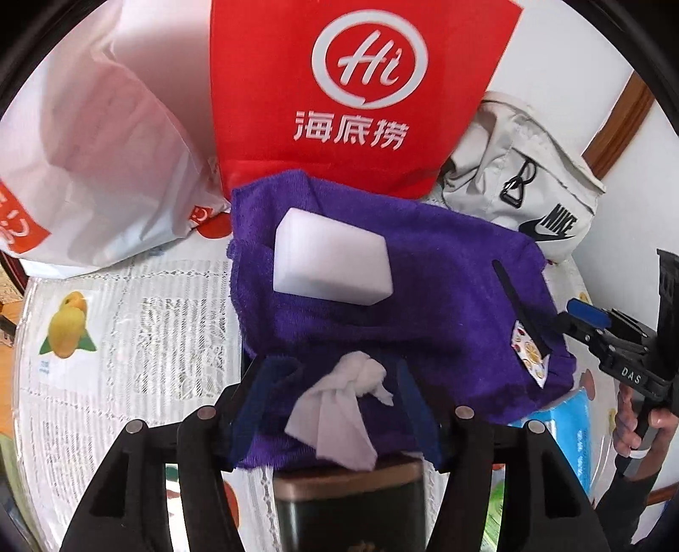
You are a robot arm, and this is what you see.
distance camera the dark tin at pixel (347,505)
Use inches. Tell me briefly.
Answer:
It's about 3.7 inches away.
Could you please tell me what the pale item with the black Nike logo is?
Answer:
It is a pale fabric bag.
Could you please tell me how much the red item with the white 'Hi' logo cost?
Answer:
I'm sorry, but the photo doesn't show how much it cost.
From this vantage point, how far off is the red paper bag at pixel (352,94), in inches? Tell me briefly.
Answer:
Estimated at 6.0 inches.
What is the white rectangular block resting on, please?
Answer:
A purple towel
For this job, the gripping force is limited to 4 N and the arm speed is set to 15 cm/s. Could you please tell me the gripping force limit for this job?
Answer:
4 N
